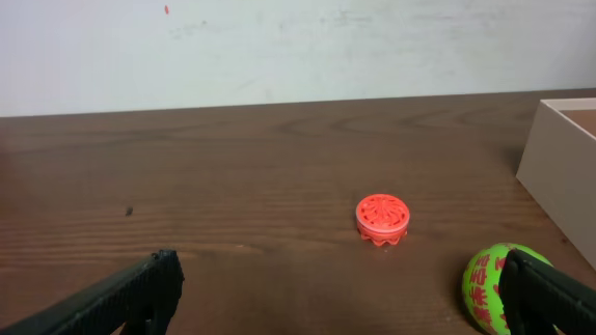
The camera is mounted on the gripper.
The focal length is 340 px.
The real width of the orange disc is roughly 1.9 in.
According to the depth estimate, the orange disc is 13.1 in from the camera.
